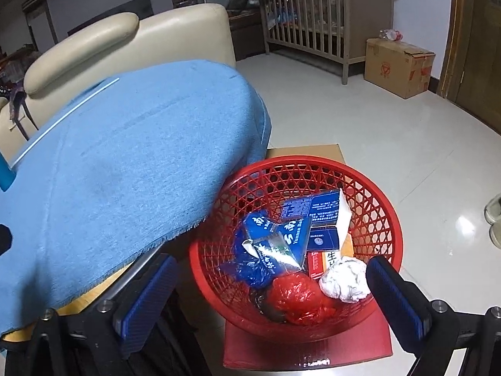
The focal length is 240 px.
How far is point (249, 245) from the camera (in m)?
0.276
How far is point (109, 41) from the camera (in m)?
0.589
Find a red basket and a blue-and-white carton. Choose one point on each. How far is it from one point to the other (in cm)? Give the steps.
Red basket: pixel (262, 185), depth ≈ 34.8 cm
Blue-and-white carton: pixel (328, 211), depth ≈ 28.9 cm
Offset across the image ≈ 9.0 cm
Depth offset = 34.8 - 28.9 = 5.9 cm
Total distance = √(offset across the image² + depth offset²) = √(9.0² + 5.9²) = 10.8 cm
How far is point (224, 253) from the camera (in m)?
0.303
